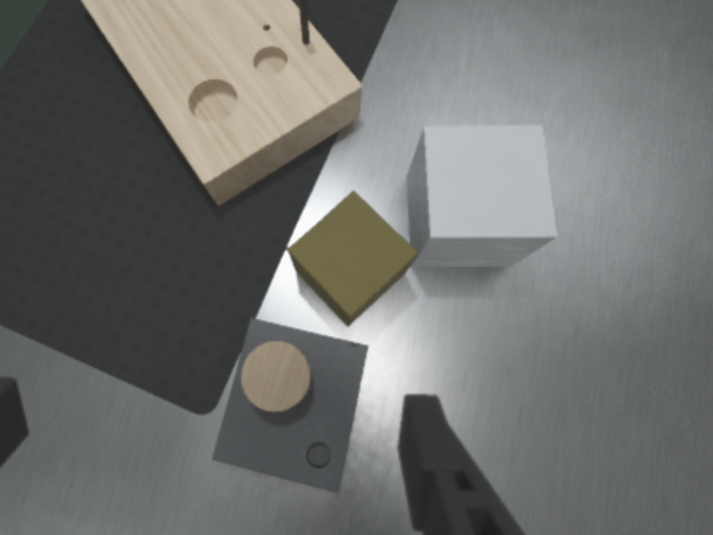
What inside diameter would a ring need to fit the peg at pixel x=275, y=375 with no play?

approximately 0.035 meters

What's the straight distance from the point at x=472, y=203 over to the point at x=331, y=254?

approximately 0.075 meters

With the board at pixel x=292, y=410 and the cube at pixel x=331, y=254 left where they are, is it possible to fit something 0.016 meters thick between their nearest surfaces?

no

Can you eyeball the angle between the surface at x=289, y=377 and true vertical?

approximately 90 degrees

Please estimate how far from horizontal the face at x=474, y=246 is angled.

approximately 90 degrees

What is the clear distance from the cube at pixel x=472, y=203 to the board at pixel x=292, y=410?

approximately 0.056 meters

